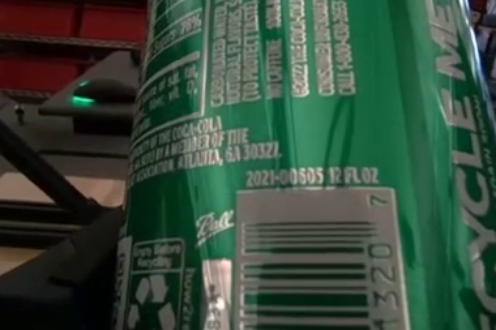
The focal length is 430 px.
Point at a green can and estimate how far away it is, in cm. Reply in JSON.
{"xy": [319, 247], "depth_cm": 5.7}
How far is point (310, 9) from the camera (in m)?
0.07
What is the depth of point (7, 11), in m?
2.50
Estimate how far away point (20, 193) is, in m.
0.59
